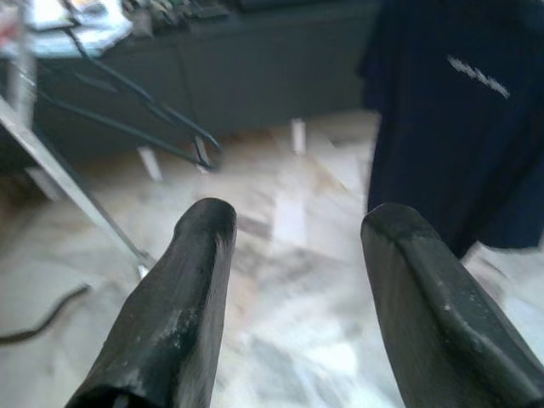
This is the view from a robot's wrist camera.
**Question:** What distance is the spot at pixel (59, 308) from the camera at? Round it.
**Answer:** The depth is 86 centimeters.

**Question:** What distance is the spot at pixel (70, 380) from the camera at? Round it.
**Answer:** The depth is 82 centimeters.

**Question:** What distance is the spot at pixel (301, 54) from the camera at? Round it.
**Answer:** The depth is 99 centimeters.

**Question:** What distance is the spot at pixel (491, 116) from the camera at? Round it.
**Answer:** The depth is 49 centimeters.

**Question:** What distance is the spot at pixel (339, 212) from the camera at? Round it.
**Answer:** The depth is 113 centimeters.

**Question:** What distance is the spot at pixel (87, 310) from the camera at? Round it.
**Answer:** The depth is 94 centimeters.

